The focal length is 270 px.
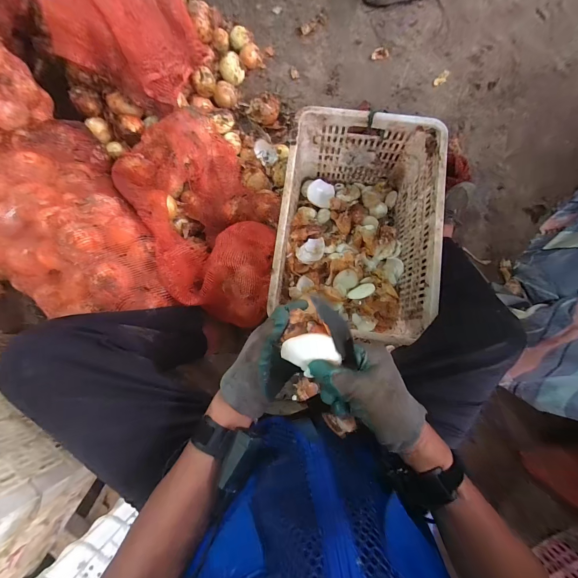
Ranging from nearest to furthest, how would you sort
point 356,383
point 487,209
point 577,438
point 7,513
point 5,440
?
point 356,383 < point 7,513 < point 5,440 < point 577,438 < point 487,209

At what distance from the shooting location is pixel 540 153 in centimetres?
99.9

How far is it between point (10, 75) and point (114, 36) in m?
0.280

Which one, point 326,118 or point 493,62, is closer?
point 326,118

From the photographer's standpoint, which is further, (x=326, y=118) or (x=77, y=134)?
(x=77, y=134)

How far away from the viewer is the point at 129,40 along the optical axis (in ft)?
2.342

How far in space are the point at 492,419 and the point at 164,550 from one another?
0.927 m

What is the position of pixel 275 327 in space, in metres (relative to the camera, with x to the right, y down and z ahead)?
(-0.018, 0.053, 0.366)

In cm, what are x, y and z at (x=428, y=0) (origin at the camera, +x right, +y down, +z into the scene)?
(51.9, -107.3, 100.0)

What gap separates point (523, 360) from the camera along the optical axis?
812 mm

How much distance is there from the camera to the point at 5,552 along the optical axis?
1.563 ft

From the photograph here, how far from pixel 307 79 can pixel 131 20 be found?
548 millimetres

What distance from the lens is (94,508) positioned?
673mm

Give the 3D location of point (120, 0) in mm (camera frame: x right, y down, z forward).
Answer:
(-446, -763, 712)

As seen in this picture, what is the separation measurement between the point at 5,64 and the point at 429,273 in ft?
3.799

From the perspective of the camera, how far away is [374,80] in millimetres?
962

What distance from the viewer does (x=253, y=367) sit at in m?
0.364

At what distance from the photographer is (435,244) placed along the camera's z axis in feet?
1.922

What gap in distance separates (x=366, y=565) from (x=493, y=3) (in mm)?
1717

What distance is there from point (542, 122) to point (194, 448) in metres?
1.458

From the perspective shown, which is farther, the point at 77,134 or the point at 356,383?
the point at 77,134

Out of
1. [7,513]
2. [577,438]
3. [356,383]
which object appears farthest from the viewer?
[577,438]

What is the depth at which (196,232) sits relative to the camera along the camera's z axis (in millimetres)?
835
